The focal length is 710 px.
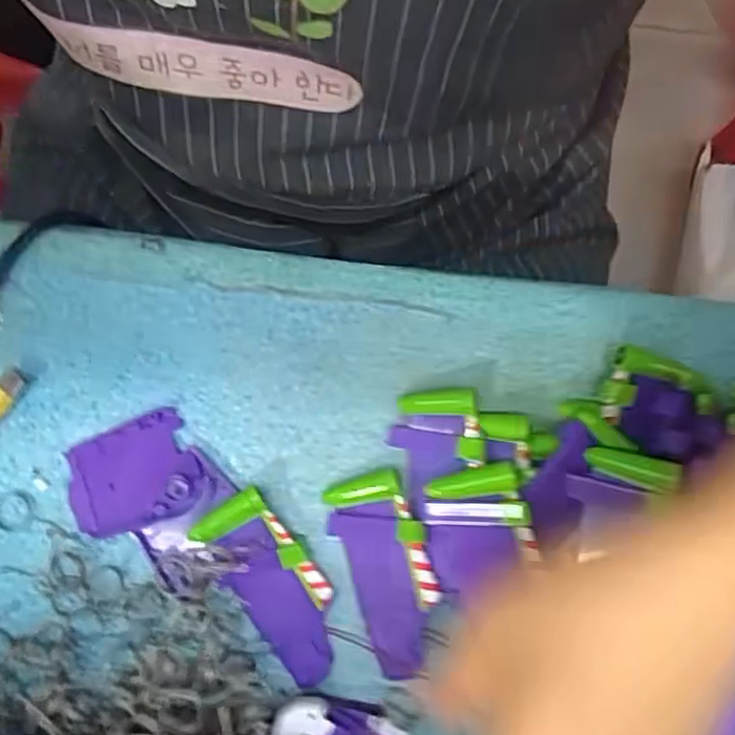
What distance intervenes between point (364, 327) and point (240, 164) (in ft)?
0.357

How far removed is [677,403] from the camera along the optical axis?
0.293 metres

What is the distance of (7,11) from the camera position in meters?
0.641

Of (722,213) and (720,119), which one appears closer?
(722,213)

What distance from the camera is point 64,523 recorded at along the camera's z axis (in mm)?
334

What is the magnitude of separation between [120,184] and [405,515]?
0.317m

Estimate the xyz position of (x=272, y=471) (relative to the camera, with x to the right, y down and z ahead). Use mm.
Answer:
(-46, 50, 339)

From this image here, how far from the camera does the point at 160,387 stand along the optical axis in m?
0.345

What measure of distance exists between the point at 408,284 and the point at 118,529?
180 millimetres

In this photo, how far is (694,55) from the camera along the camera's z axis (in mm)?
1127

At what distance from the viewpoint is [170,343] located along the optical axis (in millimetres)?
349

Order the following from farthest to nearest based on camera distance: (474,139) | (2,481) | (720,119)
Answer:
(720,119) > (474,139) > (2,481)

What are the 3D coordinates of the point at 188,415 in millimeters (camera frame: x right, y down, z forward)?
(-87, 23, 342)

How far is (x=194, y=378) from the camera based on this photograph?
0.345m

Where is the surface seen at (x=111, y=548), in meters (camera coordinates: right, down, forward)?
(-0.122, 0.086, 0.336)

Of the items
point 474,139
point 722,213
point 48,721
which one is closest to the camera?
point 48,721

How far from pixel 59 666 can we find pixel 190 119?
26.2 centimetres

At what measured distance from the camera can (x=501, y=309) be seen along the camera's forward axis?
347 millimetres

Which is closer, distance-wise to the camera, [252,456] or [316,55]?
[316,55]

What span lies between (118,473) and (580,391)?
22.4 centimetres

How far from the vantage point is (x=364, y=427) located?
338mm

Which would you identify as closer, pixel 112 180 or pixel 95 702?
pixel 95 702

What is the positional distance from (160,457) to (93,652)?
92 millimetres
